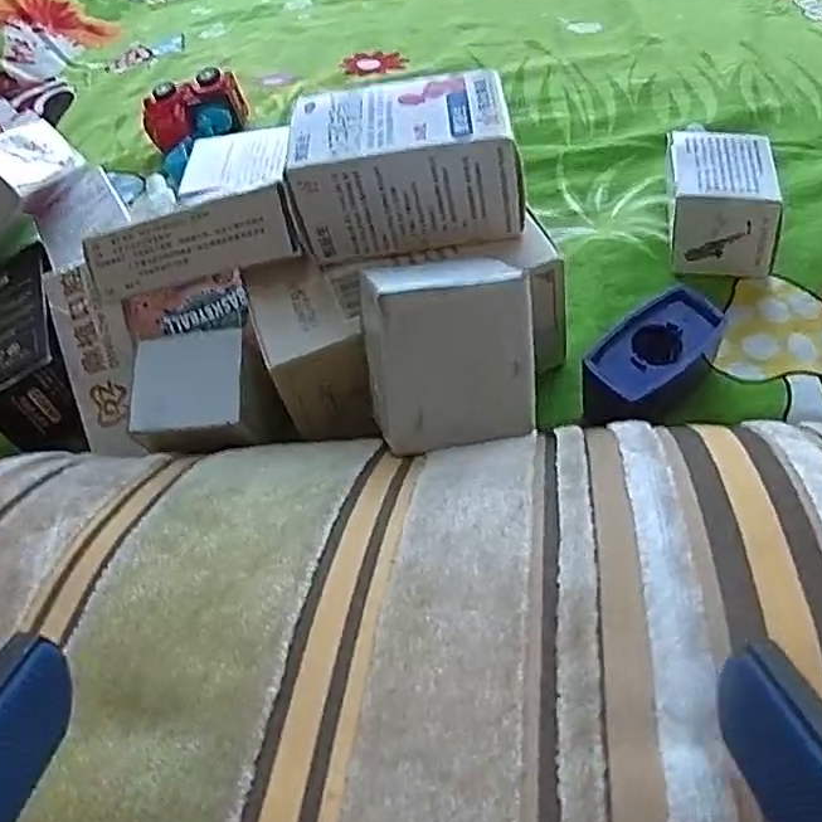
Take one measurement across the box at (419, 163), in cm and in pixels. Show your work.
Physical size ≈ 6.7 cm
Opposite edges: (285, 183), (514, 150)
Size in the image = √((514 - 285)² + (183 - 150)²) = 231 px
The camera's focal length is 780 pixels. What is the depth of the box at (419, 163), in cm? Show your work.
Depth = focal length × physical size / size in the image = 780 × 6.7 / 231 = 22.6 cm
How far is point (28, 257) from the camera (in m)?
0.30
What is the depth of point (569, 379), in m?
0.26
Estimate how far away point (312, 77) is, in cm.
41.7
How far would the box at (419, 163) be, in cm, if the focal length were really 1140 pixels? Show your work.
Depth = focal length × physical size / size in the image = 1140 × 6.7 / 231 = 33.1 cm
